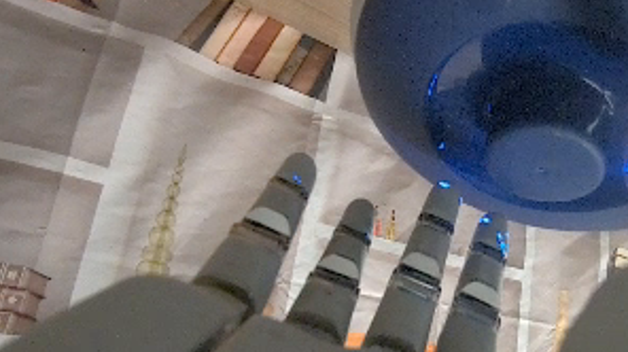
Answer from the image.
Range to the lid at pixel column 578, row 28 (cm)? 11.0 cm
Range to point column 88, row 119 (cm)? 57.5 cm
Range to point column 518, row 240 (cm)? 69.6 cm
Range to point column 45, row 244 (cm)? 53.8 cm
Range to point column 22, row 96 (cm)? 56.6 cm
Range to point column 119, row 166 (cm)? 57.5 cm
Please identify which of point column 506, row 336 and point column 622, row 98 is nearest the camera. Point column 622, row 98
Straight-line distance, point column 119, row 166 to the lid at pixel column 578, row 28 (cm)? 53.5 cm
